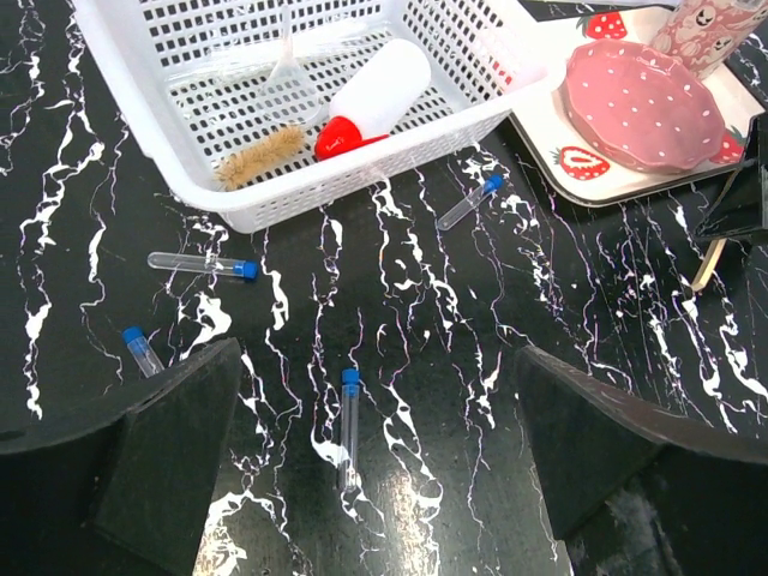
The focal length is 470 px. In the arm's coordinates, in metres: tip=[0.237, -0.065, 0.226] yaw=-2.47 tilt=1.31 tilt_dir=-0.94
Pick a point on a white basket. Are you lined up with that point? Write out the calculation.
White basket: at (190, 126)
Going straight down, the gripper lands at: (333, 442)
Error right in the picture ~ -0.150 m
Error up in the picture ~ 0.275 m
Picture right, in the arm's axes = (cos(yaw), sin(yaw)) = (cos(-2.47), sin(-2.47)) = (-0.783, -0.622)
Picture up, in the arm's axes = (-sin(yaw), cos(yaw)) = (0.622, -0.783)
Move = error right * picture right + error up * picture up = -0.150 * (-0.783, -0.622) + 0.275 * (0.622, -0.783) = (0.288, -0.122) m
Target = tip + move = (0.237, -0.065) + (0.288, -0.122) = (0.525, -0.187) m
Length of the move = sqrt(0.288**2 + (-0.122)**2) = 0.313 m
Lined up (within 0.02 m)? 0.313 >= 0.02, so no
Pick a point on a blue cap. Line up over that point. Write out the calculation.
Blue cap: at (132, 333)
Going straight down, the gripper lands at: (333, 442)
Error right in the picture ~ -0.152 m
Error up in the picture ~ 0.070 m
Picture right, in the arm's axes = (cos(yaw), sin(yaw)) = (cos(-2.47), sin(-2.47)) = (-0.783, -0.622)
Picture up, in the arm's axes = (-sin(yaw), cos(yaw)) = (0.622, -0.783)
Move = error right * picture right + error up * picture up = -0.152 * (-0.783, -0.622) + 0.070 * (0.622, -0.783) = (0.163, 0.040) m
Target = tip + move = (0.237, -0.065) + (0.163, 0.040) = (0.400, -0.025) m
Length of the move = sqrt(0.163**2 + 0.040**2) = 0.168 m
Lined up to begin with (within 0.02 m)? 0.168 >= 0.02, so no
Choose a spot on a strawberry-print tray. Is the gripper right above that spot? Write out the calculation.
Strawberry-print tray: at (588, 179)
Going straight down, the gripper lands at: (333, 442)
Error right in the picture ~ 0.252 m
Error up in the picture ~ 0.271 m
Picture right, in the arm's axes = (cos(yaw), sin(yaw)) = (cos(-2.47), sin(-2.47)) = (-0.783, -0.622)
Picture up, in the arm's axes = (-sin(yaw), cos(yaw)) = (0.622, -0.783)
Move = error right * picture right + error up * picture up = 0.252 * (-0.783, -0.622) + 0.271 * (0.622, -0.783) = (-0.029, -0.369) m
Target = tip + move = (0.237, -0.065) + (-0.029, -0.369) = (0.208, -0.434) m
Length of the move = sqrt((-0.029)**2 + (-0.369)**2) = 0.370 m
Lined up (within 0.02 m)? 0.370 >= 0.02, so no
